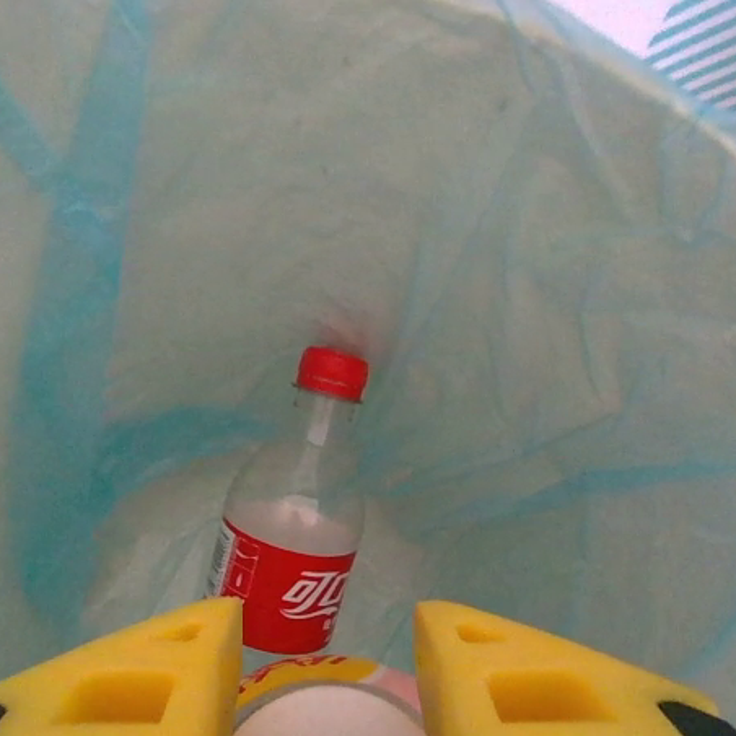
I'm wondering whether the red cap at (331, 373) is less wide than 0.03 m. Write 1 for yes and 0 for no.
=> 1
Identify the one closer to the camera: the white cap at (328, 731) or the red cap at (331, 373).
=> Comparing how far the white cap at (328, 731) and the red cap at (331, 373) are from the camera, the nearer is the white cap.
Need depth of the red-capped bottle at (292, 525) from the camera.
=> The red-capped bottle at (292, 525) has a depth from the camera of 26 cm.
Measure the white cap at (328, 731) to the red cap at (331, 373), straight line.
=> Straight-line distance, the white cap at (328, 731) to the red cap at (331, 373): 20 cm.
